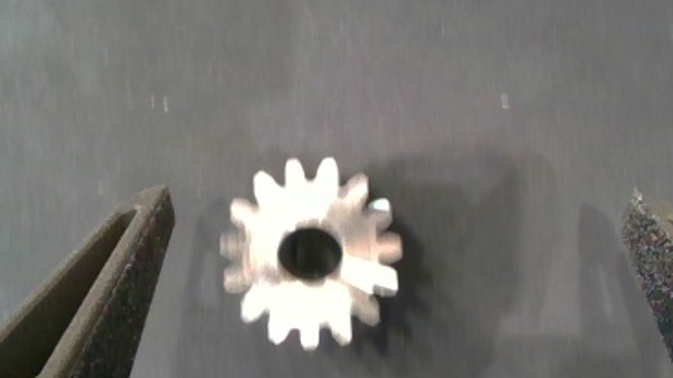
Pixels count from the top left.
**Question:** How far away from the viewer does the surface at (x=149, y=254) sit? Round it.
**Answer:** Somewhere near 0.11 metres.

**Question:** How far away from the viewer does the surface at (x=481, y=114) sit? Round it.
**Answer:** Somewhere near 0.16 metres.

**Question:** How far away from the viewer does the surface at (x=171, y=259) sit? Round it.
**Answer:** Somewhere near 0.16 metres.

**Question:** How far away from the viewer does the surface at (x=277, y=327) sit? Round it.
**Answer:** Somewhere near 0.14 metres.

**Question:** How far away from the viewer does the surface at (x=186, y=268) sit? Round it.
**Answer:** Somewhere near 0.16 metres.

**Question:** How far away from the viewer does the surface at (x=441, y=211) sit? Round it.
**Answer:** Somewhere near 0.16 metres.

